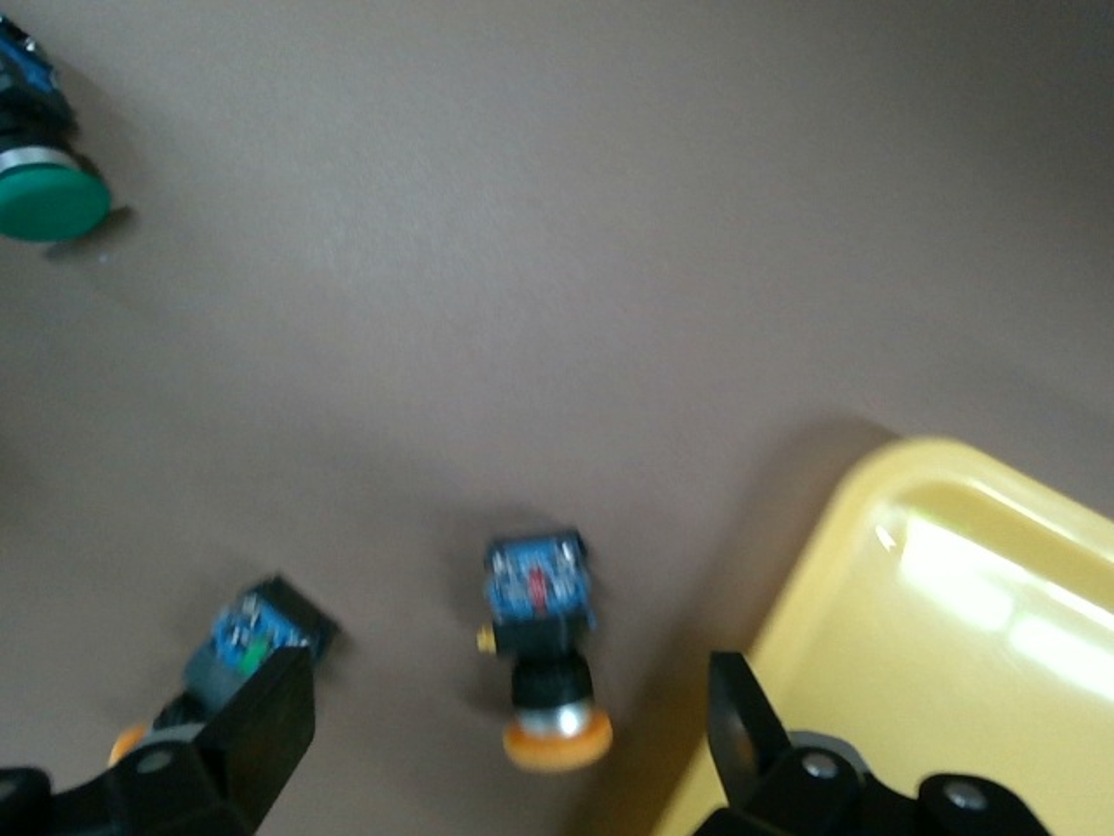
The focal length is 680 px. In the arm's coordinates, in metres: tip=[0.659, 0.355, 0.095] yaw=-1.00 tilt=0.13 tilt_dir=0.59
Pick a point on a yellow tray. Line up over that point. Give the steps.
Yellow tray: at (937, 634)
Going straight down, the gripper lands at: (528, 602)
Error right in the image ≈ 0.155 m
Error up in the image ≈ -0.023 m
Image right, in the arm's axes = (cos(yaw), sin(yaw)) = (cos(-1.00), sin(-1.00)) = (0.540, -0.841)
Image up, in the arm's axes = (-sin(yaw), cos(yaw)) = (0.841, 0.540)
Move = error right * image right + error up * image up = 0.155 * (0.540, -0.841) + (-0.023) * (0.841, 0.540) = (0.064, -0.143) m
Target = tip + move = (0.659, 0.355) + (0.064, -0.143) = (0.723, 0.212) m
Length of the move = sqrt(0.064^2 + (-0.143)^2) = 0.157 m
Lined up already (within 0.02 m)? 0.157 >= 0.02, so no
